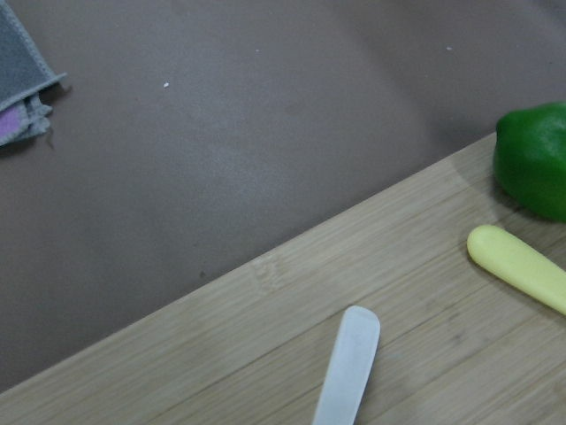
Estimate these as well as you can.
Which of the two, the point at <173, 34> or the point at <431, 294>, is further from the camera? Reply in plain English.
=> For the point at <173, 34> versus the point at <431, 294>, the deeper object is the point at <173, 34>.
Along the viewing direction, how far away is the point at <141, 155> (cm)? Reply in plain English.
=> The range from the camera to the point at <141, 155> is 23.7 centimeters.
Compute the depth of the point at <50, 21> in camera coordinates. Report lengths in cm. Reply in plain English.
=> The point at <50, 21> has a depth from the camera of 27.2 centimeters.
Depth to the point at <492, 88>, please. Report lengths in cm. Reply in plain English.
=> The depth of the point at <492, 88> is 25.4 centimeters.
Give the depth of the point at <467, 52> relative to the camera. Report lengths in cm. Reply in plain English.
=> The camera sees the point at <467, 52> at a depth of 26.4 centimeters.
